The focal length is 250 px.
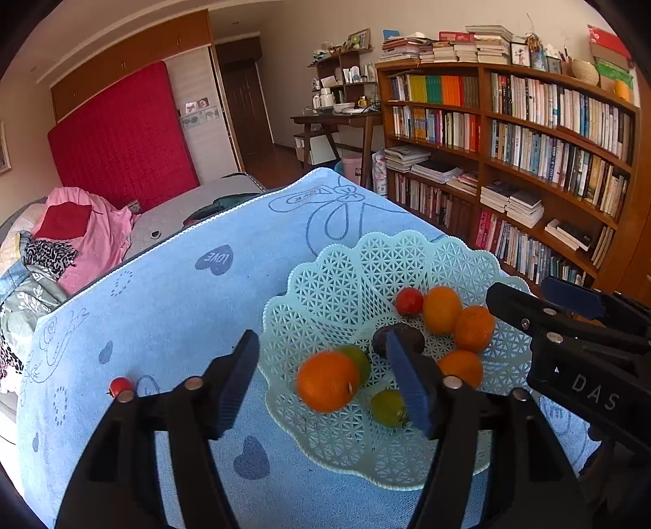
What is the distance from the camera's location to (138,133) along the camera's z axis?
194.5 cm

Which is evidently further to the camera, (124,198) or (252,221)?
(124,198)

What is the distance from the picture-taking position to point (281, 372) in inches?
6.23

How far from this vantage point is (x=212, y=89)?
2394mm

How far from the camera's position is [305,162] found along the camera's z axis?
9.083ft

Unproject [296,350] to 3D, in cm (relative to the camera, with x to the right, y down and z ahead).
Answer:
(-2.0, 6.2, 18.4)

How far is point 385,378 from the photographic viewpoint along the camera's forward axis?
179mm

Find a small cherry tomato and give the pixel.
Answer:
[120,385]

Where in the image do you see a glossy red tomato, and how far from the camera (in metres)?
[409,301], 0.213 metres

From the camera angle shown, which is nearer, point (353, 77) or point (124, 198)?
point (353, 77)

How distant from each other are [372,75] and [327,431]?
2324mm

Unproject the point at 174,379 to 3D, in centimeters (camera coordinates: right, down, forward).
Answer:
(-15.2, 11.3, 20.6)

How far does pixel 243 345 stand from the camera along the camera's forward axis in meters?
0.097

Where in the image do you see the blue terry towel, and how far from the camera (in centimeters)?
[171,293], 30.5 centimeters

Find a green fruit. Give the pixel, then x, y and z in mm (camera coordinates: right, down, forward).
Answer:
[358, 360], at (25, 64, 165)

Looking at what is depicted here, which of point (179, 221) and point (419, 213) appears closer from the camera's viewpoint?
point (179, 221)

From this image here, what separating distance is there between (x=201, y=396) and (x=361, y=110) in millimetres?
1863

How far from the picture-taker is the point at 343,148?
2.579 m

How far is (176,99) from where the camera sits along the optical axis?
7.155ft

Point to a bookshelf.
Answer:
(529, 143)

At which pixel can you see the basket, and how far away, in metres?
(346, 285), 0.236 metres

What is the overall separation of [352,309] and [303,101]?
3.604 meters

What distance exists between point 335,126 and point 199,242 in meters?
2.698
